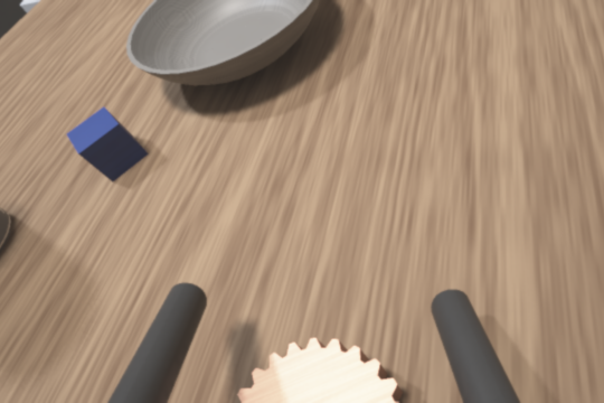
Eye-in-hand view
How far forward along the gripper's axis does the block at (106,144) sit relative to the gripper's fingertips? Tell me briefly. Answer: Roughly 106 millimeters ahead of the tips.
From the wrist camera's point of view, how high or low is the bowl at (215,37) relative to the gripper's aim? Tell me briefly. Answer: Around 69 millimeters up, I think.
tcp to the bowl at (215,37) along the approach axis, how far
Tell me briefly. Answer: 209 millimeters.
Camera view: the bowl at (215,37) left or right of the gripper? Tell me briefly. Answer: I'm going with left.
What's the left/right, up/down, in/out move that gets the jaws onto pixel (573,26)? Answer in a sentence. Answer: Shift 128 millimeters to the right, 80 millimeters up and 115 millimeters forward.
Looking at the wrist feed, should the fingers be moved up or down to point at the block at (106,144)? Answer in a sentence. Answer: It has to go up to point at the block at (106,144).
How far the fingers are from pixel (286,57)? Tell me briefly. Answer: My estimate: 179 millimeters.
